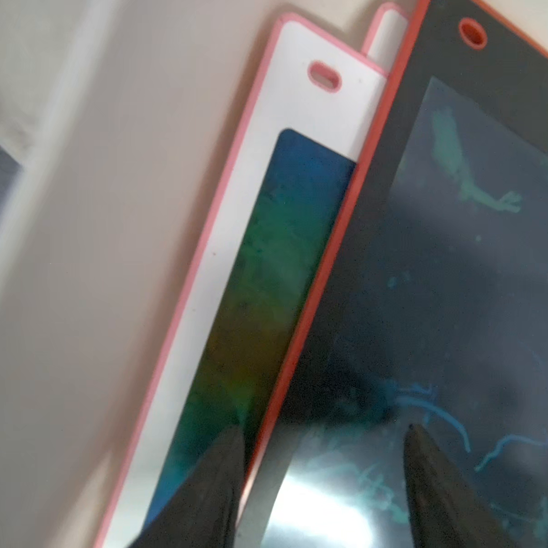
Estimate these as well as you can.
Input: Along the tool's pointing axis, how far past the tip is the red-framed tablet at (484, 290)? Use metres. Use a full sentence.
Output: In the pointing direction, the distance still to close between the jaws and the red-framed tablet is 0.031 m.
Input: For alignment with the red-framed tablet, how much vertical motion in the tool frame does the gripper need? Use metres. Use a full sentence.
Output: In the eye-in-hand camera, the up/down gap between the gripper's aim and the red-framed tablet is 0.034 m up.
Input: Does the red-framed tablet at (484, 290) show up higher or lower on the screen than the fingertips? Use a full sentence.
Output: In the frame, the red-framed tablet at (484, 290) appears higher than the fingertips.
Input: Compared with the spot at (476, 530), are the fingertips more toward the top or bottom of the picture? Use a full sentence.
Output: The fingertips are nearer the top of the picture than the spot at (476, 530).
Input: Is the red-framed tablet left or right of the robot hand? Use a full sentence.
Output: For alignment with the red-framed tablet, the direction of travel is right.
